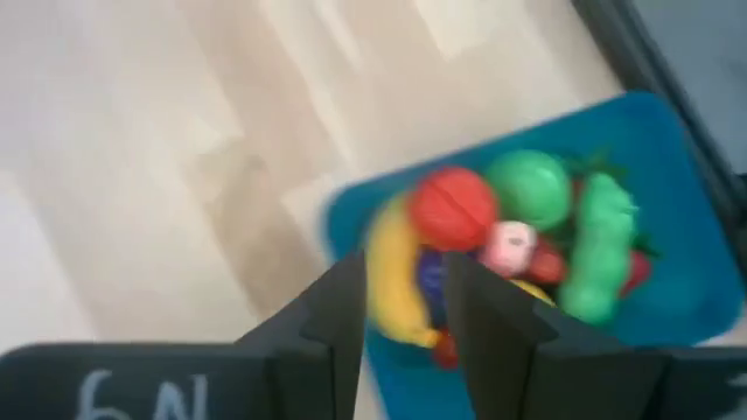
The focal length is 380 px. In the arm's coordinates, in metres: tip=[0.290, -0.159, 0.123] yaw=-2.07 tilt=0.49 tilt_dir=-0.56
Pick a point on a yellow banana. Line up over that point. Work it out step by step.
Yellow banana: at (398, 309)
Where the gripper would land: (386, 265)
Gap right in the image ≈ 0.007 m
Gap up in the image ≈ -0.025 m
Image right, in the arm's axes = (cos(yaw), sin(yaw)) = (cos(-2.07), sin(-2.07)) = (-0.479, -0.878)
Image up, in the arm's axes = (-sin(yaw), cos(yaw)) = (0.878, -0.479)
Move = gap right * image right + gap up * image up = 0.007 * (-0.479, -0.878) + (-0.025) * (0.878, -0.479) = (-0.025, 0.006) m
New position = tip + move = (0.290, -0.159) + (-0.025, 0.006) = (0.265, -0.153) m
Length of the move = sqrt((-0.025)^2 + 0.006^2) = 0.026 m
Lined up before the move (within 0.02 m)? 0.026 >= 0.02, so no
